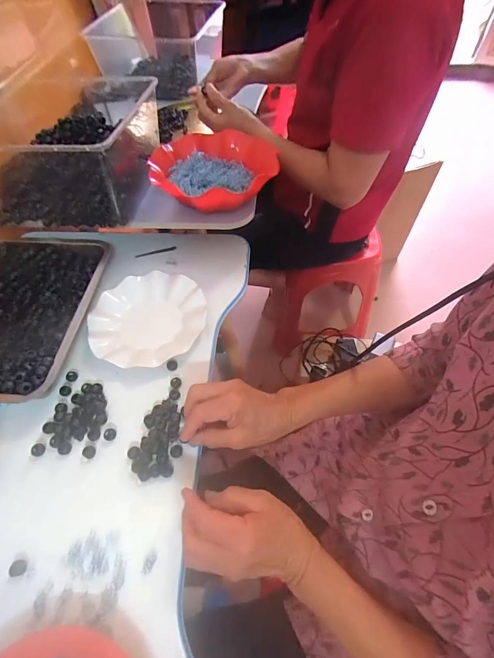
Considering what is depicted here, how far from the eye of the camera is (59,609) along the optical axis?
1.088 ft

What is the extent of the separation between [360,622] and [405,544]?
7.8 centimetres

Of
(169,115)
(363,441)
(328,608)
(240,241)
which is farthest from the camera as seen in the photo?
(169,115)

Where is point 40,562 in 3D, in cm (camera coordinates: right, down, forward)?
(-22.6, 25.6, 35.7)

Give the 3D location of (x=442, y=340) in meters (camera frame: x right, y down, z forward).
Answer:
(0.225, 0.013, 0.376)

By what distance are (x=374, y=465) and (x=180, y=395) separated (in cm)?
26.5

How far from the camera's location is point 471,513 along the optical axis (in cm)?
26.4

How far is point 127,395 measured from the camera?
46.5 cm

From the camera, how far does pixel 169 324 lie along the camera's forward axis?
0.529m

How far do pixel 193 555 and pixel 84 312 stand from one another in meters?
0.375

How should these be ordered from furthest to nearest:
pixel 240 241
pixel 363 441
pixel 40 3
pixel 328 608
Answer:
1. pixel 40 3
2. pixel 240 241
3. pixel 363 441
4. pixel 328 608

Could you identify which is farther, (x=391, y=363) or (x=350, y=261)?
(x=350, y=261)

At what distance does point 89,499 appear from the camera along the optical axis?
1.288 ft

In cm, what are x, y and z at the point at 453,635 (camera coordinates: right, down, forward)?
(16.1, 23.8, 25.4)

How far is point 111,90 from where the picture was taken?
83.3cm

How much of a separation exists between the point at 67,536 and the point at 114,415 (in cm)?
14.1

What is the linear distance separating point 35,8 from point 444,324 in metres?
1.284

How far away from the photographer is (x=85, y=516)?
1.256 feet

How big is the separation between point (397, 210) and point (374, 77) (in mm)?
749

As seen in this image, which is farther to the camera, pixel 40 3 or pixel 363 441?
pixel 40 3

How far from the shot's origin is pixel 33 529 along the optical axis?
1.231 ft

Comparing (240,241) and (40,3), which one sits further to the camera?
(40,3)

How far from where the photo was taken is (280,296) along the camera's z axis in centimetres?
103.5
